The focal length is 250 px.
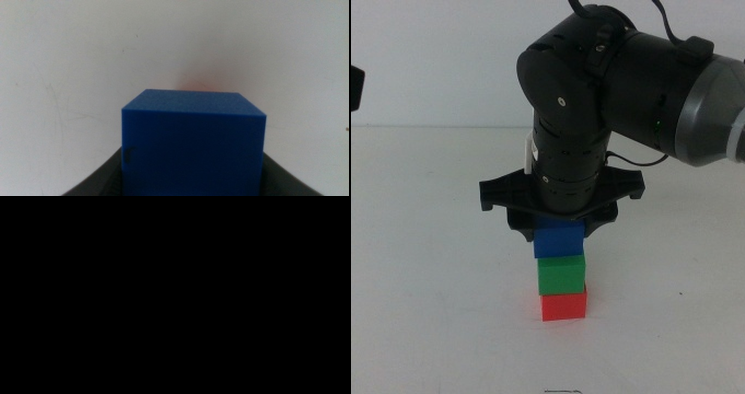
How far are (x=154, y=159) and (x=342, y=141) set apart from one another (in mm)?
211

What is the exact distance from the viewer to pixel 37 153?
0.770 ft

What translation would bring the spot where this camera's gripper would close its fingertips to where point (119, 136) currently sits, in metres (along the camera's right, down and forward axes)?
(-0.056, 0.003, 0.113)

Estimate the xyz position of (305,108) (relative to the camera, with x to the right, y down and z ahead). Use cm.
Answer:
(12.4, 0.9, 22.7)

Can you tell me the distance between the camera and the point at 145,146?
96 mm

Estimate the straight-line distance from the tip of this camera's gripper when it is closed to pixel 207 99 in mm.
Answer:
39

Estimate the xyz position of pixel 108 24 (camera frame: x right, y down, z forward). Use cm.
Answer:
(-5.8, -6.9, 23.0)

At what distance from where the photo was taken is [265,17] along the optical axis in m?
0.226

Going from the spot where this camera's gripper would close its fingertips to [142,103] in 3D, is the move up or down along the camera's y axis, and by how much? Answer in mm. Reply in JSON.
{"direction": "up", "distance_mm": 30}

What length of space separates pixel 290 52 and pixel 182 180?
18.2 centimetres

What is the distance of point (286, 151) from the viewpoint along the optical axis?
229 millimetres

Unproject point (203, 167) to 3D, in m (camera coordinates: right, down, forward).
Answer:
(0.013, 0.027, 0.098)

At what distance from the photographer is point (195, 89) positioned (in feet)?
0.751

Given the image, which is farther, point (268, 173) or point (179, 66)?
point (179, 66)

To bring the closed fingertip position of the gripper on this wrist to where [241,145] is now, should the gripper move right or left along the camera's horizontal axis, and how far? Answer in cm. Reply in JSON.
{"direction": "right", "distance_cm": 2.0}

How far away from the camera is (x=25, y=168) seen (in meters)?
0.235

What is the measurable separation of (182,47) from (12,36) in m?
0.159

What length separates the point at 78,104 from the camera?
9.15 inches

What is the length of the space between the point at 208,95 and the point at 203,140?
0.060m

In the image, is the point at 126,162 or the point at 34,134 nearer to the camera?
the point at 126,162

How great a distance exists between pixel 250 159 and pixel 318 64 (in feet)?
0.575

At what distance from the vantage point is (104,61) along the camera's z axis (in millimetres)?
231

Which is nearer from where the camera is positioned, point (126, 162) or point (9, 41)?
point (126, 162)

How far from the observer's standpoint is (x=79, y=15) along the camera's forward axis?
23.0 centimetres

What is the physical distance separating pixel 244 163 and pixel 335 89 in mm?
181
